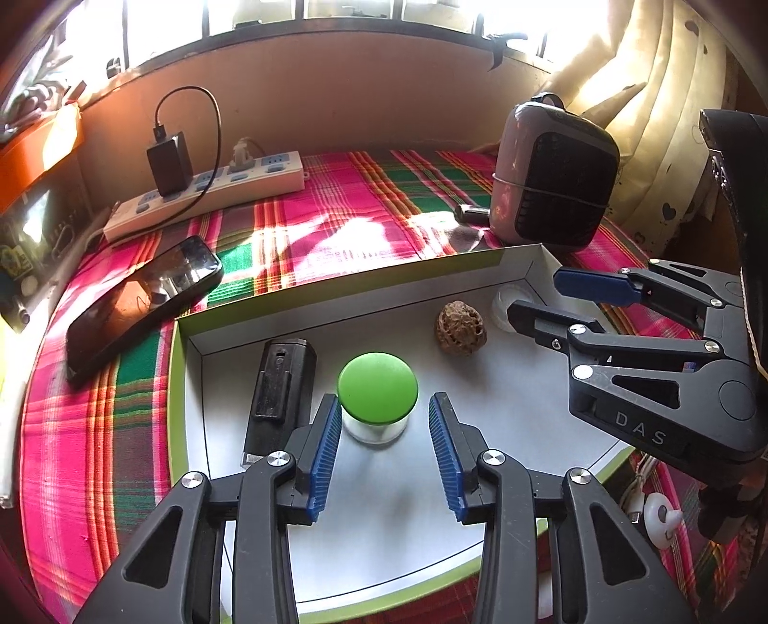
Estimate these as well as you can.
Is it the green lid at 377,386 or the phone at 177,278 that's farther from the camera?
the phone

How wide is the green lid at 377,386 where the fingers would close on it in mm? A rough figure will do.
33 mm

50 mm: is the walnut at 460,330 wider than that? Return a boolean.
false

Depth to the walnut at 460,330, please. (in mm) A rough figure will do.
150 mm

